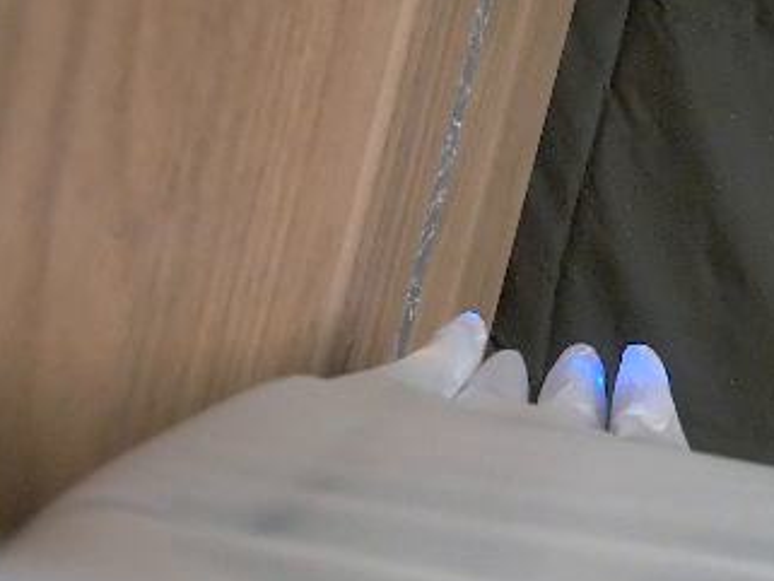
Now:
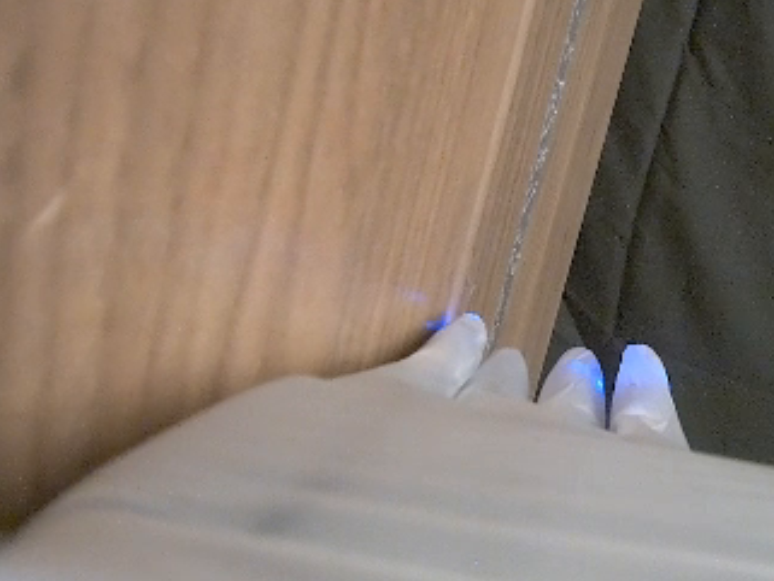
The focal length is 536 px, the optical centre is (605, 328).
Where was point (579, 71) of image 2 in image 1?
[486, 112]
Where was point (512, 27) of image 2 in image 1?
[380, 66]
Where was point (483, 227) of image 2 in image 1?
[362, 275]
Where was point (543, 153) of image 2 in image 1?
[444, 195]
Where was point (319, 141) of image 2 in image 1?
[70, 188]
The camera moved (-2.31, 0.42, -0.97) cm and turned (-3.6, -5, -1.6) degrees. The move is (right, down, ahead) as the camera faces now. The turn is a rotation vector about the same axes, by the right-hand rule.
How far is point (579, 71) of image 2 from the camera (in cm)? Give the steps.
In image 1: (486, 112)
Lens distortion: small, but non-square pixels can throw off triangulation
Depth by eye ≈ 31.4 cm
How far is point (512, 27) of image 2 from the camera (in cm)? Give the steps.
In image 1: (380, 66)
Lens distortion: small, but non-square pixels can throw off triangulation
Depth by eye ≈ 18.3 cm
